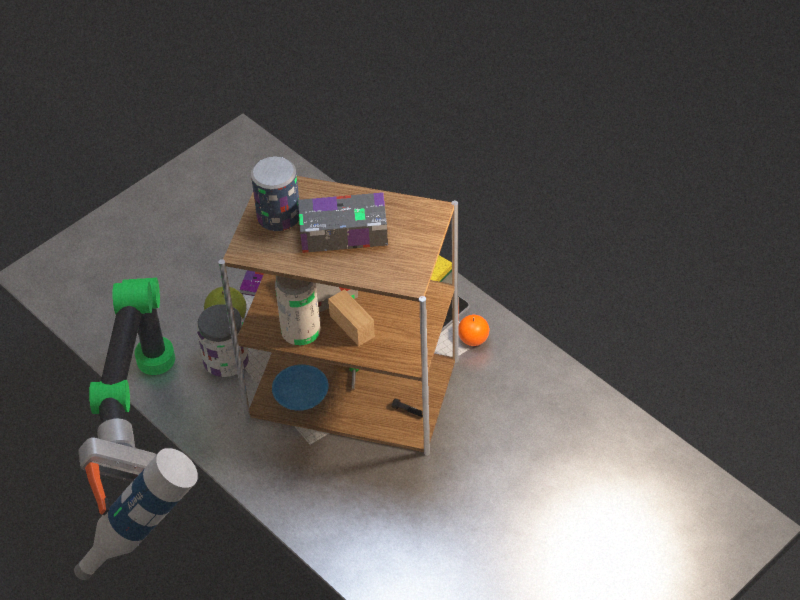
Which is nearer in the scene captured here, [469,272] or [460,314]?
[460,314]

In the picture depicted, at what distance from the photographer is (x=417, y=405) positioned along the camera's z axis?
3.043m

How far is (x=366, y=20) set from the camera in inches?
186.95

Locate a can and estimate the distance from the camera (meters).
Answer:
[275, 193], 2.686 meters

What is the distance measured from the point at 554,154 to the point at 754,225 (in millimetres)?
560

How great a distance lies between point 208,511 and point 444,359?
2.774 feet

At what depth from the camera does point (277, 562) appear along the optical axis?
11.777ft

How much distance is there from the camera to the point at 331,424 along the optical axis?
3021mm

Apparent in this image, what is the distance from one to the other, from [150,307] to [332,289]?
0.320 metres

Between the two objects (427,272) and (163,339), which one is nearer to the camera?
(427,272)

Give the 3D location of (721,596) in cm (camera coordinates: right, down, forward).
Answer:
(54.2, 49.9, 277.9)

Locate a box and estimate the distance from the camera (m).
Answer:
[343,222], 2.698 m

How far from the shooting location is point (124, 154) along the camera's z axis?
442.2 cm

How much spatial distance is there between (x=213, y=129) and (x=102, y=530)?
199.3 cm

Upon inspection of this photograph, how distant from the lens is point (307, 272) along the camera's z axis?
270.0 cm

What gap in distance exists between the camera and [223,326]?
9.959 feet

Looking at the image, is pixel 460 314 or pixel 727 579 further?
pixel 460 314

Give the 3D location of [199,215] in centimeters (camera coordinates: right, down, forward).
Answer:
(-41.1, -17.3, 338.5)

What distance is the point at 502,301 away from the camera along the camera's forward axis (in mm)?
4051
